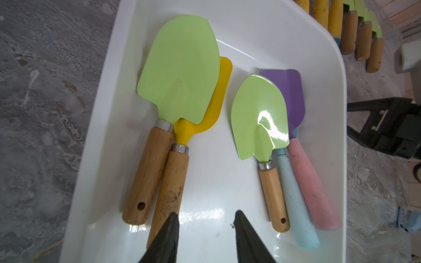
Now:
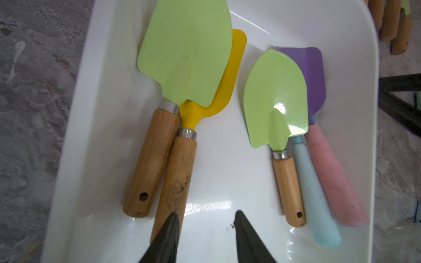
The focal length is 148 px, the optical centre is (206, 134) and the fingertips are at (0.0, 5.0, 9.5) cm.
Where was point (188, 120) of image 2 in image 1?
[181, 137]
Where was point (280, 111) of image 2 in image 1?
[264, 126]
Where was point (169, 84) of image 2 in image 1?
[164, 105]
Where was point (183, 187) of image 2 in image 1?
[177, 196]
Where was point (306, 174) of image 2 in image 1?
[288, 183]
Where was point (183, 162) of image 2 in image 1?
[177, 174]
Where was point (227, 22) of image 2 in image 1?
[215, 51]
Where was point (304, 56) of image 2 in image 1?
[286, 77]
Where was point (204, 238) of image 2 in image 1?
[198, 243]
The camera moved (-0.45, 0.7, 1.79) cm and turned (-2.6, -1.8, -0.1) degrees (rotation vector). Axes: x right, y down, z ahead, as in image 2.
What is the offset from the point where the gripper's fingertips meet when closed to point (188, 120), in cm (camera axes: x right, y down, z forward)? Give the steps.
Match in image 1: (181, 137)
Lens distortion: small, but non-square pixels can throw off triangulation
Estimated depth ~ 13.2 cm
Right of the camera ~ -1.7 cm
Down from the camera ~ -1.1 cm
Offset = (right, down, depth) - fingertips = (-1.7, -1.1, 13.2) - (0.0, 5.0, 9.5) = (-1.7, -6.1, 3.7) cm
Would the fingertips close on that exact spot? no
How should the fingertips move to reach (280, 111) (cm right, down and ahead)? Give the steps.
Match in image 1: (264, 126)
Lens distortion: small, but non-square pixels can throw off triangulation
Estimated depth ~ 16.6 cm
Right of the camera = (x - centre x) * depth / focal length = (280 - 206) * 16.6 / 148 = 8.3 cm
Down from the camera = (y - centre y) * depth / focal length = (111 - 134) * 16.6 / 148 = -2.6 cm
Offset = (right, down, depth) - fingertips = (8.3, -2.6, 16.6) - (0.0, 5.0, 9.5) = (8.3, -7.6, 7.1) cm
Would the fingertips close on that exact spot? no
